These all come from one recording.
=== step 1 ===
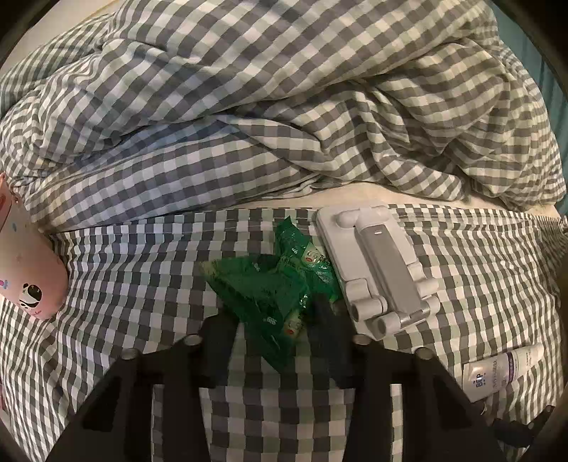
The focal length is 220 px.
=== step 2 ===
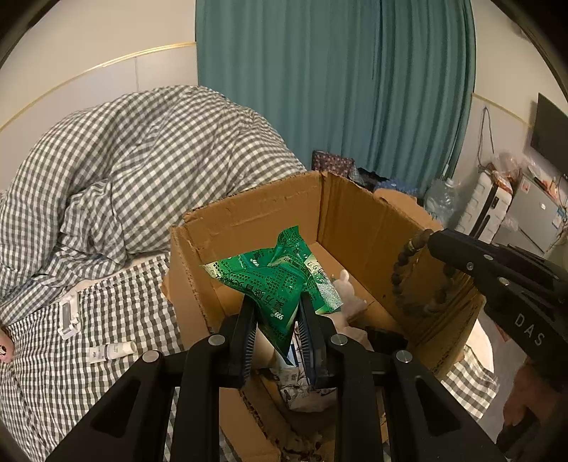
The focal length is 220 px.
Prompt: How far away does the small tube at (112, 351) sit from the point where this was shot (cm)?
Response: 23.9

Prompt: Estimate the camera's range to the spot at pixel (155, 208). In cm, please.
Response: 34.0

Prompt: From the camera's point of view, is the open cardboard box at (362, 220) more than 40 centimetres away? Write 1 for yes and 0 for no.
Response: 0

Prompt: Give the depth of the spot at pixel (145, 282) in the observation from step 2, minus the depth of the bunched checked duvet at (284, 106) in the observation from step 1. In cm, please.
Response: 21.6

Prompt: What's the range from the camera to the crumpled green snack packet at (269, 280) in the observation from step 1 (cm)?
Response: 11.1

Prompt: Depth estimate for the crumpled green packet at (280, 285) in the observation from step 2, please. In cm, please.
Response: 11.2

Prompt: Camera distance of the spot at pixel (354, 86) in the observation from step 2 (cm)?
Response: 143.5

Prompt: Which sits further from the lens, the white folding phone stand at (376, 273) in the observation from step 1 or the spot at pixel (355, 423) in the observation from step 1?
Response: white folding phone stand at (376, 273) in the observation from step 1

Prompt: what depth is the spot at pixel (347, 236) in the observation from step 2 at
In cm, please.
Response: 33.0

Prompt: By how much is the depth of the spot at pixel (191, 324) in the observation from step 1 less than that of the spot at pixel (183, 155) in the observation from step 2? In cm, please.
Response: 23.1

